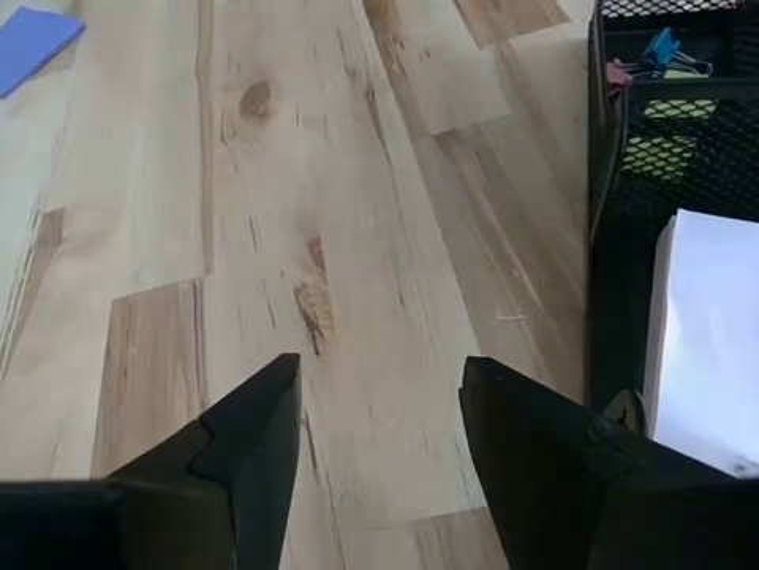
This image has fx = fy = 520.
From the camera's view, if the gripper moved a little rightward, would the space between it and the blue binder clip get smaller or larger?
Smaller
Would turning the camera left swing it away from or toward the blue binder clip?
Away from
